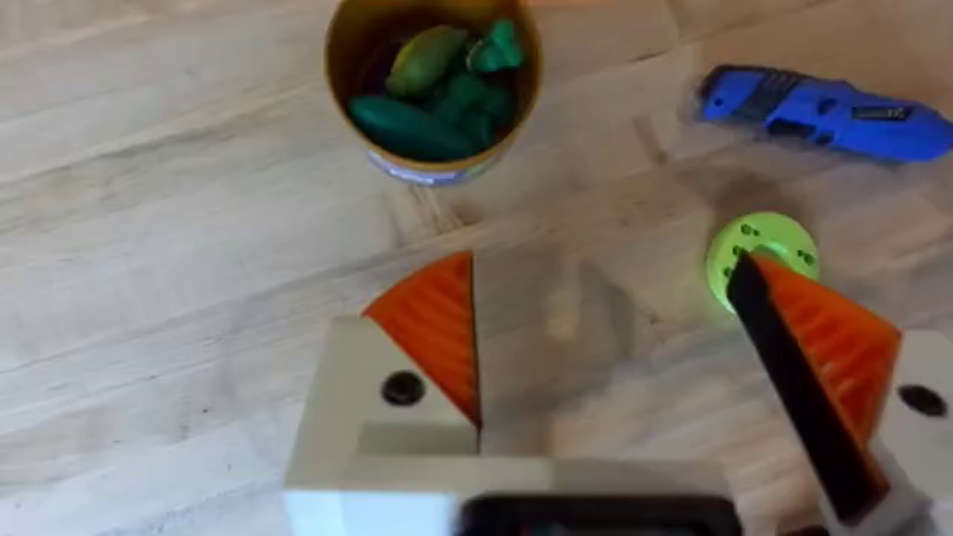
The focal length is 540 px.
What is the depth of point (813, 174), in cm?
47.4
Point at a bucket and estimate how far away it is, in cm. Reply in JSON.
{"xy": [373, 23], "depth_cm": 38.9}
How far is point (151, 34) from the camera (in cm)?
42.2
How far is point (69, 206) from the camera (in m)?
0.417
